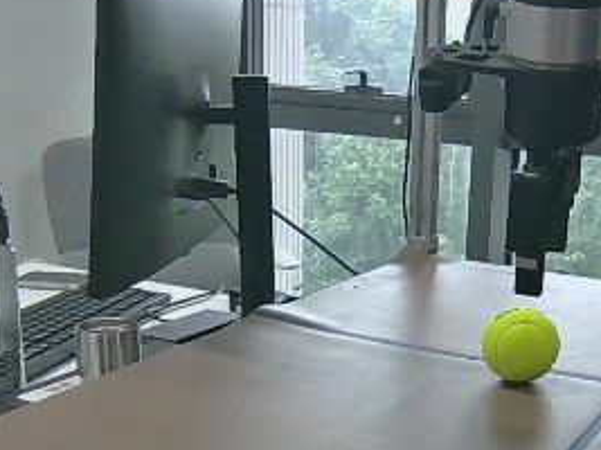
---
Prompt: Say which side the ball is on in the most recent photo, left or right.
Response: Right.

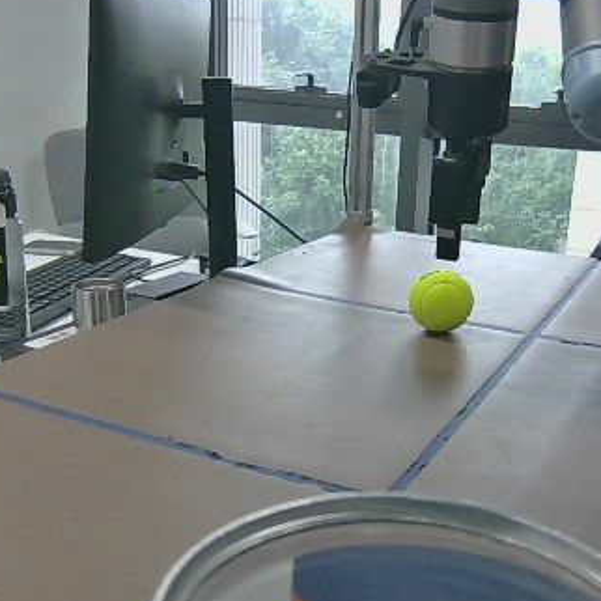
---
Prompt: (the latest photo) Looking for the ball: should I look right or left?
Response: Right.

